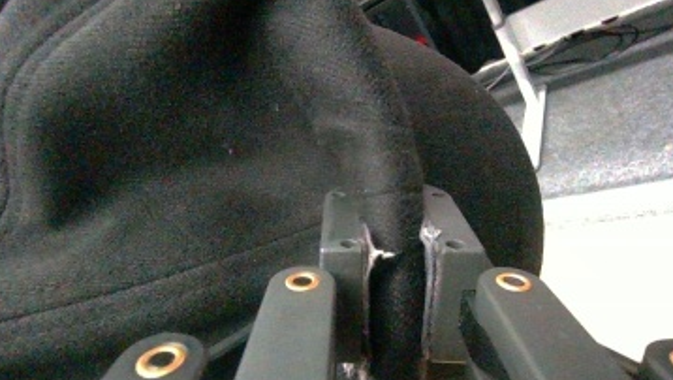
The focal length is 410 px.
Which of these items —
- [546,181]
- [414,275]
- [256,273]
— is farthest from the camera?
[546,181]

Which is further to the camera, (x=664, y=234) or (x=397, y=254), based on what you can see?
(x=664, y=234)

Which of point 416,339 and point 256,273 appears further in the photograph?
point 256,273

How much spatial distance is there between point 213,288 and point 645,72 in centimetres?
174.7

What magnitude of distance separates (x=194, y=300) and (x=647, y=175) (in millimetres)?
1333

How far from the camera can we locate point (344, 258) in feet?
0.260

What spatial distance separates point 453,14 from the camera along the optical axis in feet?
6.208

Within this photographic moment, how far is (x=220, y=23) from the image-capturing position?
117mm

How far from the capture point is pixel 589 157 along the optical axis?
127.4 centimetres

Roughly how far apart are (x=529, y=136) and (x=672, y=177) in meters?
0.498

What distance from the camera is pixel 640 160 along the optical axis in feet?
3.786

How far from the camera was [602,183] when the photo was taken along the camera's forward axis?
117.7 centimetres

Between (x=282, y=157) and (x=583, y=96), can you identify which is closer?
(x=282, y=157)

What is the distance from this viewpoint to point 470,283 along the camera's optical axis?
0.079 metres

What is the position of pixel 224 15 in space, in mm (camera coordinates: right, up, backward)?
(-31, 48, -115)

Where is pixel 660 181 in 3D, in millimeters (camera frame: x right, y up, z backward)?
(865, 22, -1068)

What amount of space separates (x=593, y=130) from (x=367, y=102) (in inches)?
60.10

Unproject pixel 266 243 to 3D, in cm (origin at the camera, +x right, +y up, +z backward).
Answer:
(-2.2, -1.7, -12.9)

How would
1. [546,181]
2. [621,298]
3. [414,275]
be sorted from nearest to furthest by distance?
1. [414,275]
2. [621,298]
3. [546,181]

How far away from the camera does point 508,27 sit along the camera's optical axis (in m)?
1.502

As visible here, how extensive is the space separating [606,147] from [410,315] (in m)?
1.448

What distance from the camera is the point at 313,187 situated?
0.132 m

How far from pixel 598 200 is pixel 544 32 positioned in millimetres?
687
